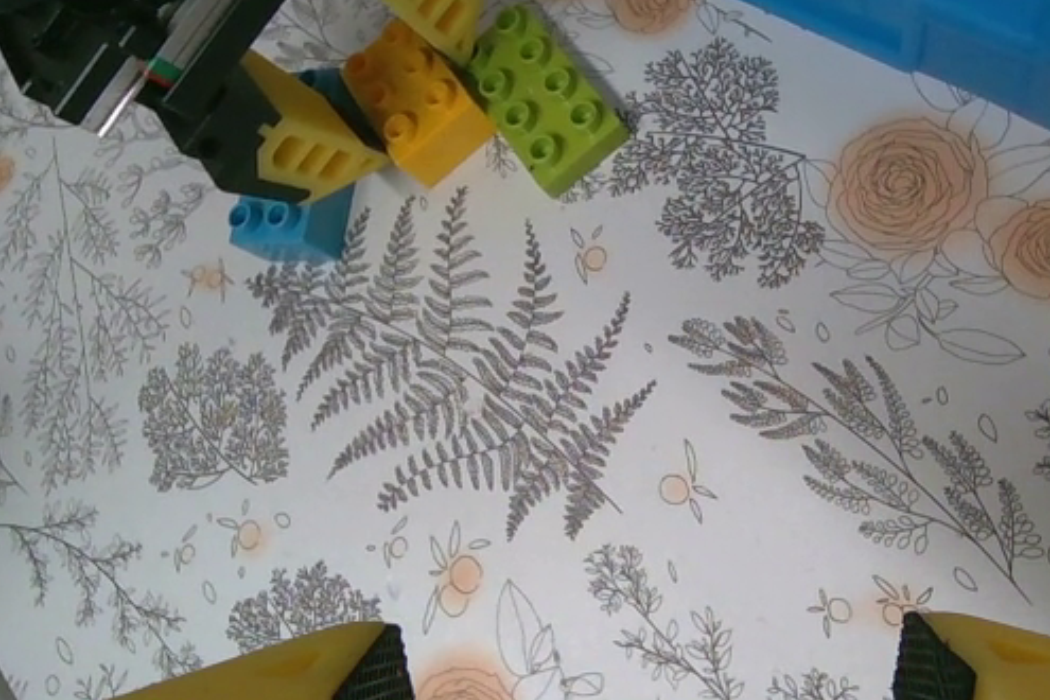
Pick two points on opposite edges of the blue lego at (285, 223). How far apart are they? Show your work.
True size ≈ 3.7 cm
Edges: (230, 223), (346, 223)
Size in pixels = 346 - 230 = 116 px
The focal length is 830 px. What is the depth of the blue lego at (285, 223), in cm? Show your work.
Depth = focal length × true size / size in pixels = 830 × 3.7 / 116 = 26.5 cm
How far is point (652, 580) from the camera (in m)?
0.221
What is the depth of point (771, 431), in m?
0.220
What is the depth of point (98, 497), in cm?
29.3
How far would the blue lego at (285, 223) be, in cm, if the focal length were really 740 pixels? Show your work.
Depth = focal length × true size / size in pixels = 740 × 3.7 / 116 = 23.6 cm
